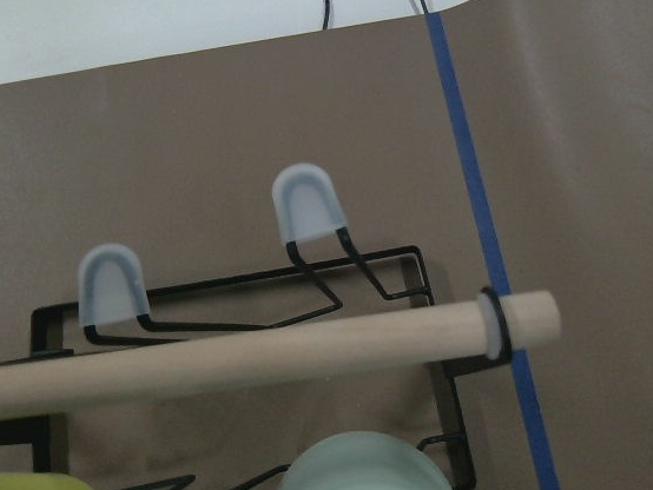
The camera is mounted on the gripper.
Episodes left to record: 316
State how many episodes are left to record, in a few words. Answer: 316 episodes
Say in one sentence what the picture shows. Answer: A light wooden rod lies across a black wire rack with two white-tipped prongs on a brown surface, with a strip of blue tape to the right and a pale green rounded object at the bottom.
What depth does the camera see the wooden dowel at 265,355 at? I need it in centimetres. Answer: 14.2 centimetres
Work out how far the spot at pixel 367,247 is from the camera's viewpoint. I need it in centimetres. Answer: 33.2 centimetres
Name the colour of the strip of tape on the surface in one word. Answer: Blue
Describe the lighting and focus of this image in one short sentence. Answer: The image is dimly lit and slightly soft or blurry.
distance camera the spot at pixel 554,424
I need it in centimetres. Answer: 29.4 centimetres
